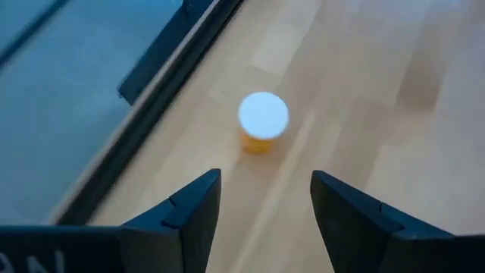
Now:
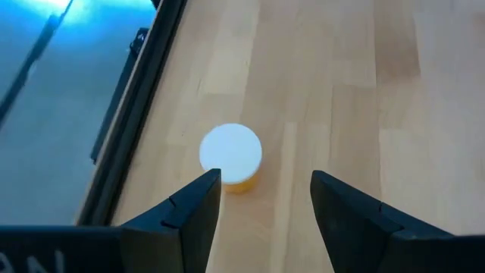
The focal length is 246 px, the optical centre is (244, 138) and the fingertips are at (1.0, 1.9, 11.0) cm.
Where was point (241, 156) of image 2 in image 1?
[271, 118]
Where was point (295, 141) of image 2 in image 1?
[311, 128]
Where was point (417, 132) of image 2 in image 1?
[413, 154]
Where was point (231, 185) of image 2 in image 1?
[254, 139]
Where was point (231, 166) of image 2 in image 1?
[260, 125]
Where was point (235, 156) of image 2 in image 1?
[266, 117]
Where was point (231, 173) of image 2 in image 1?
[259, 129]
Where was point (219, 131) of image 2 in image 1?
[257, 97]
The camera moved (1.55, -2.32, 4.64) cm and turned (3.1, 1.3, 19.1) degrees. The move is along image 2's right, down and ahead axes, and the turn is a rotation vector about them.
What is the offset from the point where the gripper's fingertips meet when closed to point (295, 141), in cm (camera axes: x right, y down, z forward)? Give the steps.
Match in image 1: (311, 128)
Lens distortion: small
Without the rotation = (311, 128) rotated by (-3.1, -1.3, -19.1) degrees = (300, 121)
Shift in y = 121 - 141 = -20 px
Pixels from centre = 121 - 138 = -17 px
Depth = (focal length * move down - pixels from centre * move ahead) / shift = (246 * (-2.32) - (-17) * 4.64) / (-20) = (-570.72 - (-78.88)) / (-20) = -491.84 / (-20) = 24.6 cm
Right of the camera = (x - centre x) * depth / focal length = (295 - 244) * 24.6 / 246 = 5.1 cm
Down from the camera = (y - centre y) * depth / focal length = (141 - 138) * 24.6 / 246 = 0.3 cm
Offset = (right, down, depth) - fingertips = (5.1, 0.3, 24.6) - (1.0, 1.9, 11.0) = (4.1, -1.6, 13.6) cm
Between the fingers? no
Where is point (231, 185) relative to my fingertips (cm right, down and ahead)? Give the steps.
Match in image 1: (254, 139)
Lens distortion: small
Without the rotation = (254, 139) rotated by (-3.1, -1.3, -19.1) degrees = (251, 150)
Shift in y = 150 - 185 = -35 px
Pixels from centre = 150 - 138 = 12 px
Depth = (focal length * move down - pixels from centre * move ahead) / shift = (246 * (-2.32) - 12 * 4.64) / (-35) = (-570.72 - 55.68) / (-35) = -626.4 / (-35) = 17.9 cm
Right of the camera = (x - centre x) * depth / focal length = (231 - 244) * 17.9 / 246 = -0.9 cm
Down from the camera = (y - centre y) * depth / focal length = (185 - 138) * 17.9 / 246 = 3.4 cm
Offset = (right, down, depth) - fingertips = (-0.9, 3.4, 17.9) - (1.0, 1.9, 11.0) = (-1.9, 1.5, 6.9) cm
Between the fingers? no
